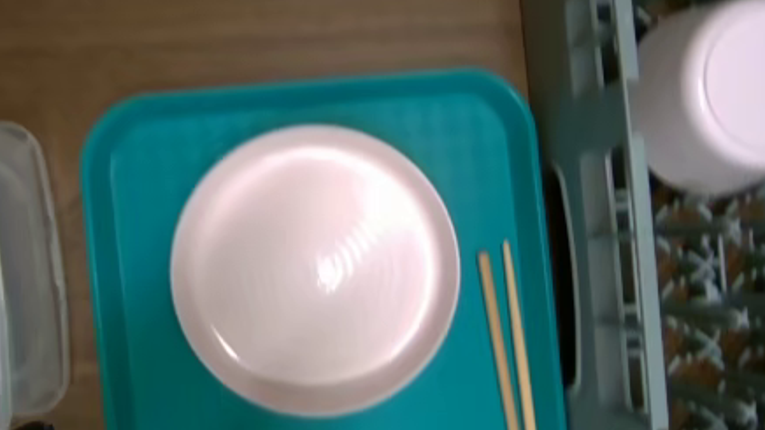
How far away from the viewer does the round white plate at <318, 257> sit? About 38.5 cm from the camera.
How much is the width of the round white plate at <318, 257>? I'd estimate 18.7 cm.
